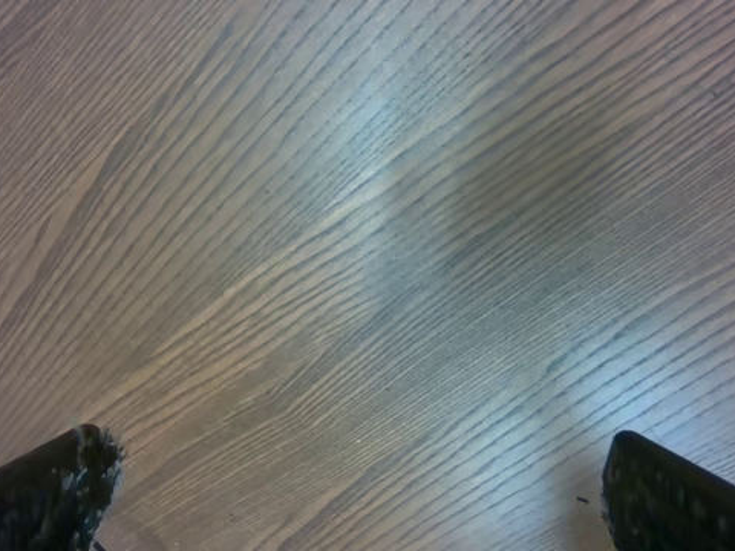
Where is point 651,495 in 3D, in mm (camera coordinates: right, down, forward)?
(46, 36, 81)

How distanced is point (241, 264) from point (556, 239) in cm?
20.0

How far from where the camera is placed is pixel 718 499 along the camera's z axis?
0.223 ft

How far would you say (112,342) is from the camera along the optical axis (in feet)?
1.204

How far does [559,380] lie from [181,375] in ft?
0.868

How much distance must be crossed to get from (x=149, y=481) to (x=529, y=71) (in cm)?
40.6

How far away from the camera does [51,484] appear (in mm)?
74

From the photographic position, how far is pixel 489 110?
28.0 centimetres

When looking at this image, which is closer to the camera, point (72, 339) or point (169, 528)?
point (72, 339)

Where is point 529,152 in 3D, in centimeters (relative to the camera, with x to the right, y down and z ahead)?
(9.2, -7.0, 28.2)

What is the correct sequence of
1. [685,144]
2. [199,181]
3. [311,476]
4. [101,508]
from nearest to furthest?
[101,508]
[685,144]
[199,181]
[311,476]

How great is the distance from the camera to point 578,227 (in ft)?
0.950

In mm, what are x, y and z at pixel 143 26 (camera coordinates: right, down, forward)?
(-136, -151, 298)

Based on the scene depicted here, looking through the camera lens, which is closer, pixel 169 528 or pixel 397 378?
pixel 397 378

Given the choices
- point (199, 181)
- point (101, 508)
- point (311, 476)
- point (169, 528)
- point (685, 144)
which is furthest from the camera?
point (169, 528)

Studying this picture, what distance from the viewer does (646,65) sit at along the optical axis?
26.0 centimetres

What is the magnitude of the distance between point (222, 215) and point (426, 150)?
0.451 ft

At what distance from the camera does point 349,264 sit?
1.047 feet

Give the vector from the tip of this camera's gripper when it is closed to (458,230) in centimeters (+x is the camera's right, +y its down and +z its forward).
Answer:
(5.6, -6.2, 20.7)

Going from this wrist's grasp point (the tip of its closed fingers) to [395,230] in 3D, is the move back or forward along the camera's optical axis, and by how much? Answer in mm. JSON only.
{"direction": "forward", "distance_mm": 213}

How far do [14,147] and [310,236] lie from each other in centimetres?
21.5

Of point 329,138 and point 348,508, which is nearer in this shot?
point 329,138

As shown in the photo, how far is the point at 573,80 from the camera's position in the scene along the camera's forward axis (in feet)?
0.880

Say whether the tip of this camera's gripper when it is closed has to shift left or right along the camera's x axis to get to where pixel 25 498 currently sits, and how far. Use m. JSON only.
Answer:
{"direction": "left", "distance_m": 0.047}

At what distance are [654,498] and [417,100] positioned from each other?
9.71 inches

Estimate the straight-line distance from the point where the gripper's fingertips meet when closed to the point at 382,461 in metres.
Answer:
0.282

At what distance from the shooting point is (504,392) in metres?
0.327
